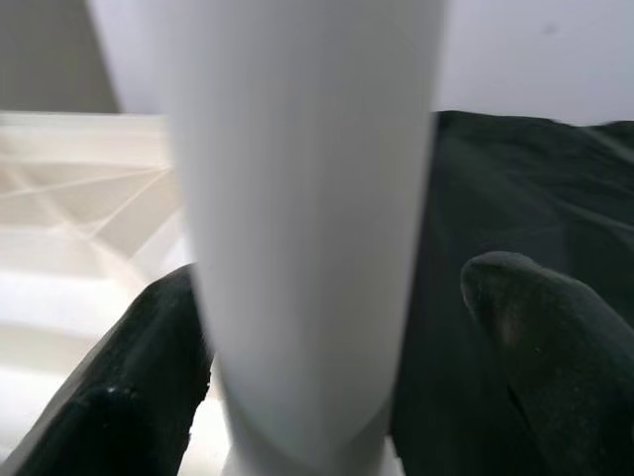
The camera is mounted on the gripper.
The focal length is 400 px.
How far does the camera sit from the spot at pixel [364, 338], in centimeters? 6.9 cm.
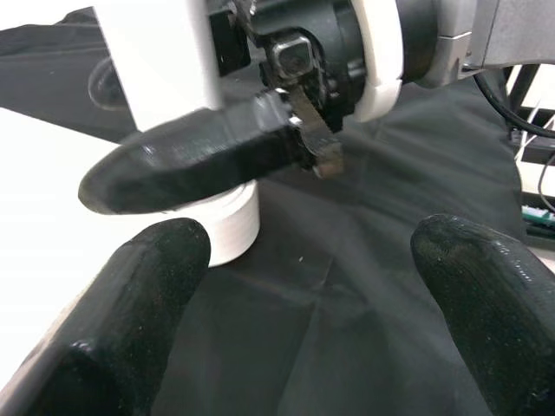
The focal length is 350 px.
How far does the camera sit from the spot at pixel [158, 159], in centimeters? 9.0 cm.
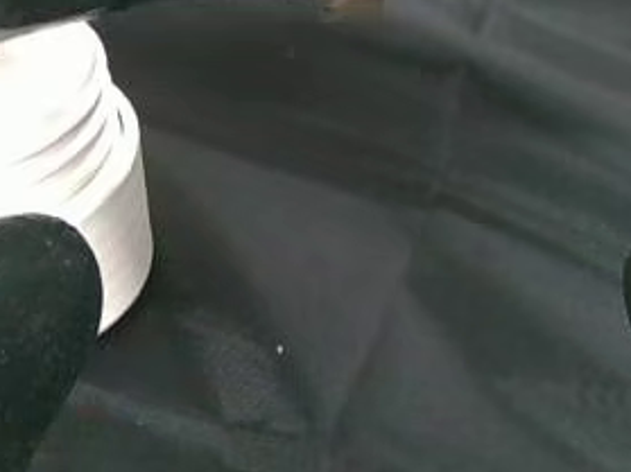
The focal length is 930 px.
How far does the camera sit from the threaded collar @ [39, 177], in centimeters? 15.7 cm.
